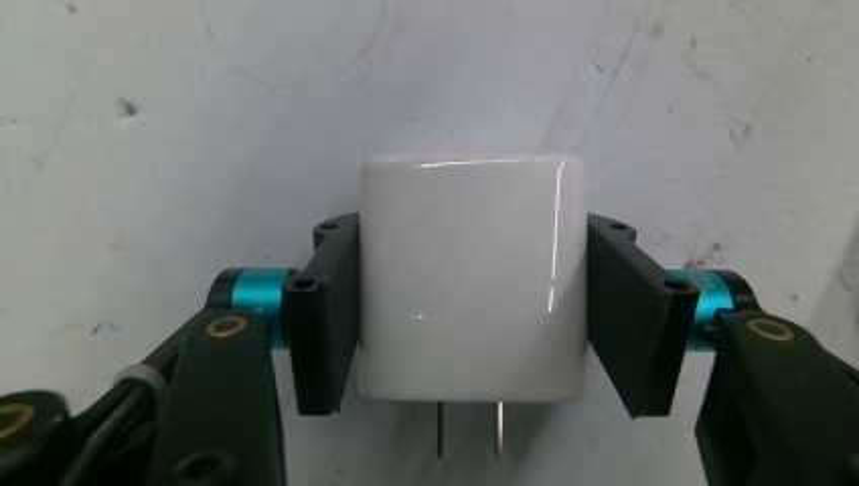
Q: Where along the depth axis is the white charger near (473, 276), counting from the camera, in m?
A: ~0.080 m
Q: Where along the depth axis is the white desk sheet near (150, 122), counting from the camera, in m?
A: ~0.115 m
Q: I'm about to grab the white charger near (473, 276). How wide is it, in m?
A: ~0.042 m
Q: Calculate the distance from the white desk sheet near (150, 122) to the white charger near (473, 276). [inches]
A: ~3.8 in
